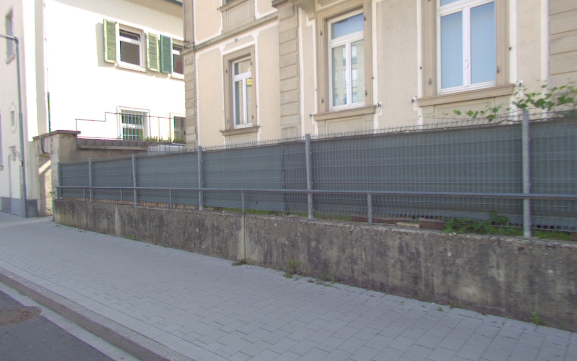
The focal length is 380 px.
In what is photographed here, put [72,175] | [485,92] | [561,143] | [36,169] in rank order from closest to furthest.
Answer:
[561,143] → [485,92] → [72,175] → [36,169]

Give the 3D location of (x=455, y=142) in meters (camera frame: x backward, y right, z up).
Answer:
(-3.89, 1.70, 0.38)

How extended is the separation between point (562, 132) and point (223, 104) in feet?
30.9

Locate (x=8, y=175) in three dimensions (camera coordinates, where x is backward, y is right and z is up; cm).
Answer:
(-1543, -1135, 21)

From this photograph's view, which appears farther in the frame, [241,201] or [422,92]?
[422,92]

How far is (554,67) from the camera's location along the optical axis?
556 centimetres

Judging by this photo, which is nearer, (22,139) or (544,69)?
(544,69)

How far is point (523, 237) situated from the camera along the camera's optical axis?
10.9 ft

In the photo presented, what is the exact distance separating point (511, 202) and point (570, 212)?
1.49 feet

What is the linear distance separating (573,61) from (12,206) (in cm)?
1826

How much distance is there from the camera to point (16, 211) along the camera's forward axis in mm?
14835

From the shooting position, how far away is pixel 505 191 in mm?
3486

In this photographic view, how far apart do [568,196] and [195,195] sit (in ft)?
18.3

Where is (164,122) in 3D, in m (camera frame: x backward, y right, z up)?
(-17.59, -5.69, 2.61)

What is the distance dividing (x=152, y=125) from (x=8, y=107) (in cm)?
547

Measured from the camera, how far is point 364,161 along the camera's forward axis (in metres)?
4.63

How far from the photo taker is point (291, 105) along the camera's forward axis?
29.3 ft

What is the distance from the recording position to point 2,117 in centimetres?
1599

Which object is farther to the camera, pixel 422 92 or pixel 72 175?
pixel 72 175

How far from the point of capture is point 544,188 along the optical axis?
10.8ft

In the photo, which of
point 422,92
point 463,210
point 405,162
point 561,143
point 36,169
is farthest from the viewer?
point 36,169

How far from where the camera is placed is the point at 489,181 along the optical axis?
372 centimetres

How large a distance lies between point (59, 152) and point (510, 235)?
498 inches
